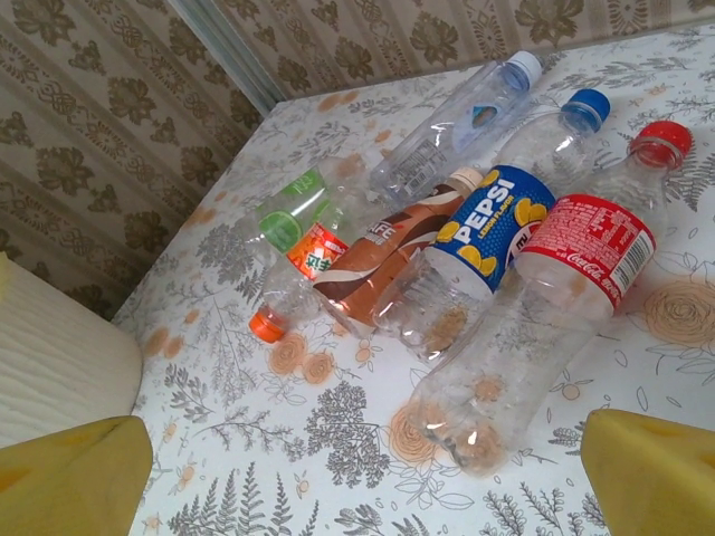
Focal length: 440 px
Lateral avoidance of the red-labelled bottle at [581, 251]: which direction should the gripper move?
Left
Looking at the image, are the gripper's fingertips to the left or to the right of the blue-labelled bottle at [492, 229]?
Left
